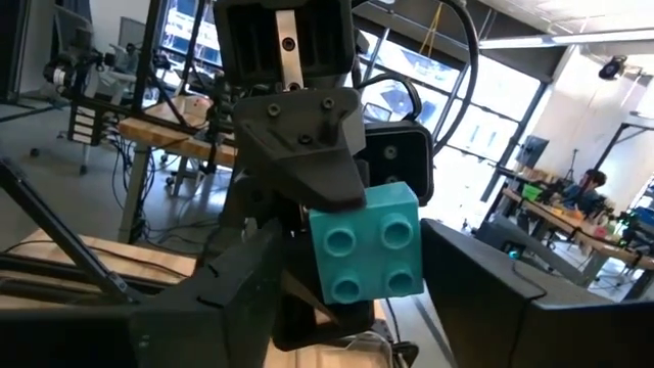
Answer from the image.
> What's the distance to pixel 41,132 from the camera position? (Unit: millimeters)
2858
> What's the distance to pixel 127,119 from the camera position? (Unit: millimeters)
1479
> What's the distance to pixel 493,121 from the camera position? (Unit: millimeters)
4696
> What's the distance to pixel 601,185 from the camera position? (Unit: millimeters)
3654
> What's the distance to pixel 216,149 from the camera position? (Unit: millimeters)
1485
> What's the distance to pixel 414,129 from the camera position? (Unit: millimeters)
188
